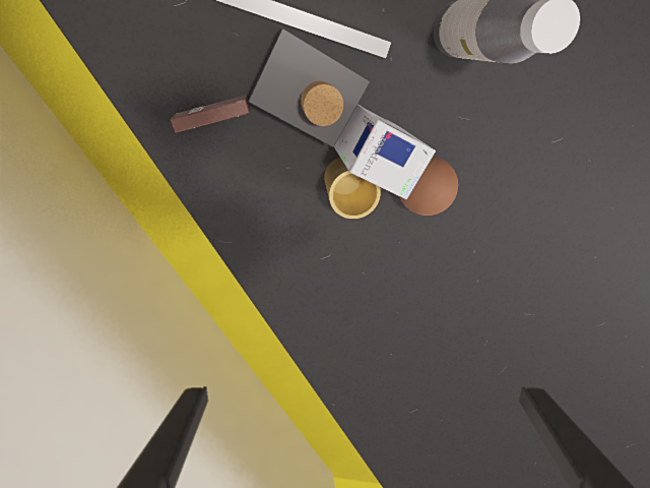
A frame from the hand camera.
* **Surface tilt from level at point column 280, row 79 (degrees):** 0
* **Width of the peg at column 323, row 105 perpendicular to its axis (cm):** 3.1
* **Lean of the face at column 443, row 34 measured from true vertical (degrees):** 0
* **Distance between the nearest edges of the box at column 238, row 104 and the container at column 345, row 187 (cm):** 8.9
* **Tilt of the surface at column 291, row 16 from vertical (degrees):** 90
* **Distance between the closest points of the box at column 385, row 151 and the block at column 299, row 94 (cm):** 0.4
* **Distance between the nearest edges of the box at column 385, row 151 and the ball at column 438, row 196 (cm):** 1.8
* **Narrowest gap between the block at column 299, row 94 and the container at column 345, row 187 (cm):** 2.1
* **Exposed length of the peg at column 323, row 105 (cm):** 2.8
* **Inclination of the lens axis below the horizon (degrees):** 64
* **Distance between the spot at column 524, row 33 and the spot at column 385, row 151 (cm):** 11.4
